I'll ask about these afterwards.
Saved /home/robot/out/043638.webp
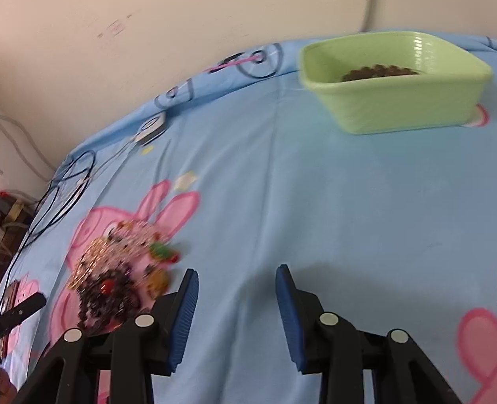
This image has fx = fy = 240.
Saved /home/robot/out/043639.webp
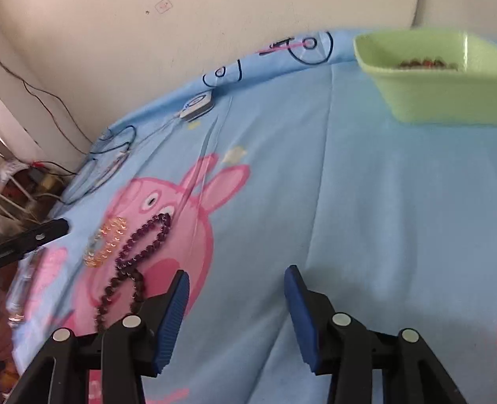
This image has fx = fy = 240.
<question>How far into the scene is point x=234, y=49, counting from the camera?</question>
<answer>Point x=234, y=49 is at a depth of 36.1 centimeters.</answer>
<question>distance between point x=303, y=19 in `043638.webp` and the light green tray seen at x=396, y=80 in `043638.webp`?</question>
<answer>The Euclidean distance from point x=303, y=19 in `043638.webp` to the light green tray seen at x=396, y=80 in `043638.webp` measures 24.1 centimeters.</answer>
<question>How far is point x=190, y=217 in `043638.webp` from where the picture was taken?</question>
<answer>In camera coordinates, point x=190, y=217 in `043638.webp` has a depth of 19.5 centimeters.</answer>
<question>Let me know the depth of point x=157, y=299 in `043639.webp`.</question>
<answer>The camera's distance to point x=157, y=299 in `043639.webp` comes out to 8.8 centimeters.</answer>
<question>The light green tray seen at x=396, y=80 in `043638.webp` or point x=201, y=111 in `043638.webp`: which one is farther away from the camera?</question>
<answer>Between the light green tray seen at x=396, y=80 in `043638.webp` and point x=201, y=111 in `043638.webp`, the more distant from the lens is point x=201, y=111 in `043638.webp`.</answer>
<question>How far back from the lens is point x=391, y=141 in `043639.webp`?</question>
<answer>As far as I can tell, point x=391, y=141 in `043639.webp` is 16.0 centimeters from the camera.</answer>
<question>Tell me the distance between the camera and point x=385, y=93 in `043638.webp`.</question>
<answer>Point x=385, y=93 in `043638.webp` sits 13.5 centimeters from the camera.</answer>
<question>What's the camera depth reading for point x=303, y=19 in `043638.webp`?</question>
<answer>The camera sees point x=303, y=19 in `043638.webp` at a depth of 27.5 centimeters.</answer>
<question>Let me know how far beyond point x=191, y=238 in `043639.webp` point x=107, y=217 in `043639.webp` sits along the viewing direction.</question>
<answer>Point x=107, y=217 in `043639.webp` is more remote from the camera than point x=191, y=238 in `043639.webp` by 10.0 centimeters.</answer>
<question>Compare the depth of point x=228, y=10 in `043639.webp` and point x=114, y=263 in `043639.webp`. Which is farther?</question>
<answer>From the camera's viewpoint, the farther of point x=228, y=10 in `043639.webp` and point x=114, y=263 in `043639.webp` is point x=228, y=10 in `043639.webp`.</answer>
